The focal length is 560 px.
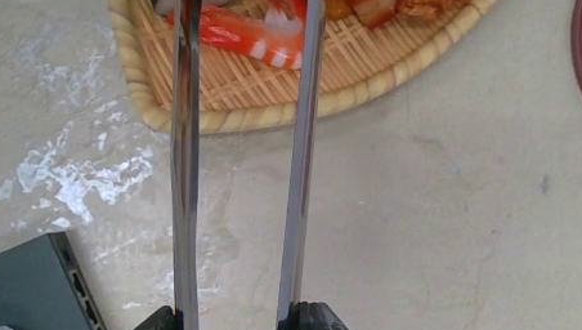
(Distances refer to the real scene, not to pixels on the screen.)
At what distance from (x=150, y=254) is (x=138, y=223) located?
0.017 m

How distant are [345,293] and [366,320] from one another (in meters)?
0.018

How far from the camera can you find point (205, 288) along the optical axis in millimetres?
283

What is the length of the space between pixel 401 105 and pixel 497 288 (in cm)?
11.2

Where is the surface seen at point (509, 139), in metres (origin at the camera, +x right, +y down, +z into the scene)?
(0.118, -0.013, 0.306)

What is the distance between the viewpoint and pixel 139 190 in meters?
0.283

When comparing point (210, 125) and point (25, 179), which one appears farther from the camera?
point (25, 179)

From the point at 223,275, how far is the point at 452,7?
0.176m

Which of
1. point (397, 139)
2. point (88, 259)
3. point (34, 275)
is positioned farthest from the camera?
point (397, 139)

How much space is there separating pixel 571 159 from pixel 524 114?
1.41 inches

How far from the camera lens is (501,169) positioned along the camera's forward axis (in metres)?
0.304

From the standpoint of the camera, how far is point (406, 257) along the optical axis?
295 mm

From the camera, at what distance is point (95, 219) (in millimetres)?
280

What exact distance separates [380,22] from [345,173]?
0.077 meters

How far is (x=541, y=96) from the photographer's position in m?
0.310

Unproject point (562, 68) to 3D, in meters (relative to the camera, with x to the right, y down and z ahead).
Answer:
(0.148, -0.052, 0.312)

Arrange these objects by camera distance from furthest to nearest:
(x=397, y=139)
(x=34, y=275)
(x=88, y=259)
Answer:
(x=397, y=139), (x=88, y=259), (x=34, y=275)

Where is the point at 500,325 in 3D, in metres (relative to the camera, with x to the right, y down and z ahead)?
(0.113, 0.087, 0.297)

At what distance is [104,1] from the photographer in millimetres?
290

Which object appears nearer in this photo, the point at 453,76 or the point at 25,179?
the point at 25,179

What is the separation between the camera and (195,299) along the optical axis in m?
0.277

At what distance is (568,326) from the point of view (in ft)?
0.987

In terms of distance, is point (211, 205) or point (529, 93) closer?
point (211, 205)
